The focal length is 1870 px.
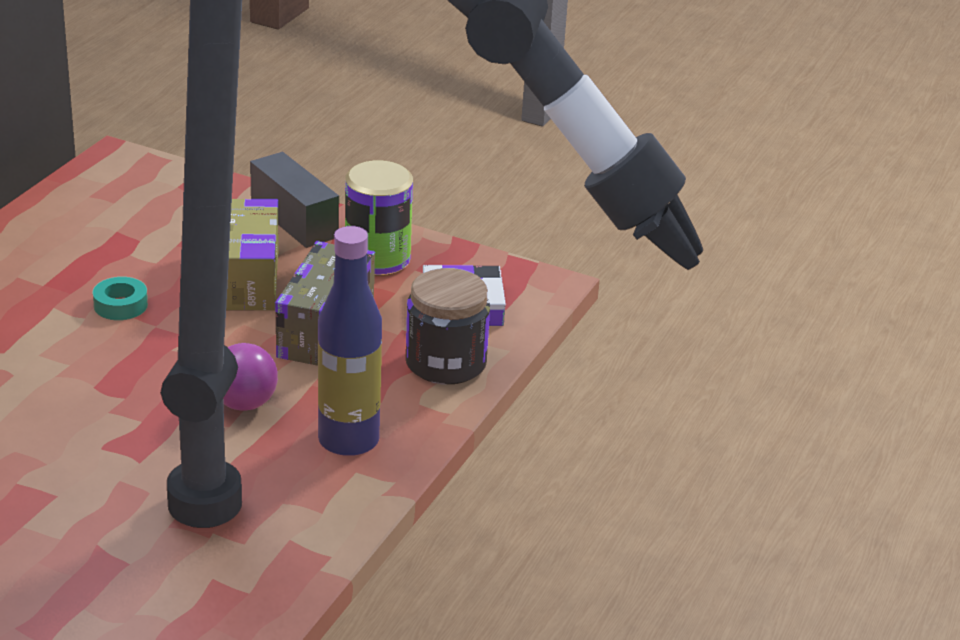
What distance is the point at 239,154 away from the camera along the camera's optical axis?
357.2 centimetres

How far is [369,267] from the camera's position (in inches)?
77.84

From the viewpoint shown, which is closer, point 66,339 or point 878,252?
point 66,339

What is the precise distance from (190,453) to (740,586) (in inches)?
45.38

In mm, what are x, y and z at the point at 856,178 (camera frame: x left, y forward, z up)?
(-728, 3611, 274)

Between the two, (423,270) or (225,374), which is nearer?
(225,374)

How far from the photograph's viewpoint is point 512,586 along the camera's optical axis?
2585mm

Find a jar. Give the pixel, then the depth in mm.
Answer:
(447, 326), 1863 mm

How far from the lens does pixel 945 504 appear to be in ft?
9.130

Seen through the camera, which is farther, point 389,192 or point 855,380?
point 855,380

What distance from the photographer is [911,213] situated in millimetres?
3507

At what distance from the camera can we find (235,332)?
1.970 m

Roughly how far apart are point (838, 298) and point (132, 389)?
1684mm

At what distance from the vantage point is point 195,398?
1625mm

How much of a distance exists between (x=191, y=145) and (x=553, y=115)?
0.298 meters

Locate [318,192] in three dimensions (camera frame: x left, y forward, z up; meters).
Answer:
(0.183, 2.113, 0.144)

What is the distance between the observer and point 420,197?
346.9cm

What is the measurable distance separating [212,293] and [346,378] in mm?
218

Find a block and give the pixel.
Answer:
(296,198)
